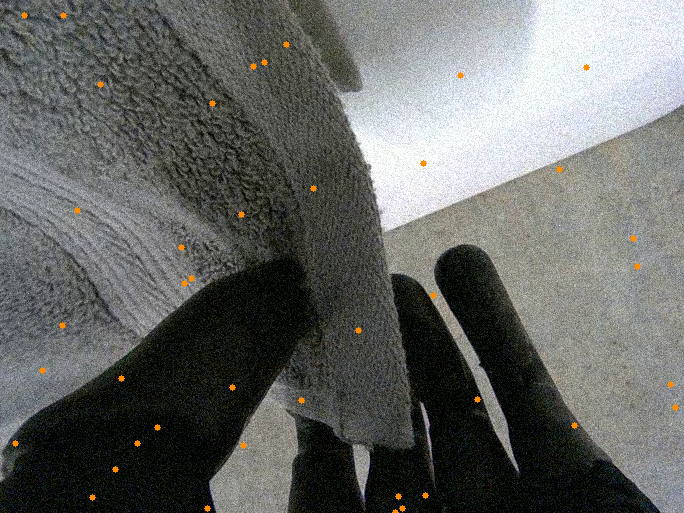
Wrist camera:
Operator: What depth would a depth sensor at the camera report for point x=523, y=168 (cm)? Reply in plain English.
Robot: Looking through the camera, point x=523, y=168 is about 45.7cm away.
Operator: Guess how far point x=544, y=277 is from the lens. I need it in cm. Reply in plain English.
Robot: In camera coordinates, point x=544, y=277 has a depth of 46.0cm.
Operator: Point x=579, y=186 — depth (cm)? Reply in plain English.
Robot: The depth of point x=579, y=186 is 45.8cm.
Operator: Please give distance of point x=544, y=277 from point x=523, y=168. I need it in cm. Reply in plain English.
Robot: In the real scene, point x=544, y=277 and point x=523, y=168 are separated by 12.2cm, point to point.
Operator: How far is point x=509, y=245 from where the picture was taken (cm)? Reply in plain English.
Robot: The depth at point x=509, y=245 is 47.7cm.
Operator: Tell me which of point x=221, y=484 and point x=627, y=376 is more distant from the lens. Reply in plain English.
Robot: Comparing how far point x=221, y=484 and point x=627, y=376 are from the camera, the farther is point x=221, y=484.
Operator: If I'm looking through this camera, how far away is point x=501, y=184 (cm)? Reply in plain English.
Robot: The estimated depth of point x=501, y=184 from the camera is 48.6cm.
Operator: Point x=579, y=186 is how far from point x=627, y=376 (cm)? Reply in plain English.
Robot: Measured in 3D, the distance from point x=627, y=376 to point x=579, y=186 is 20.4cm.
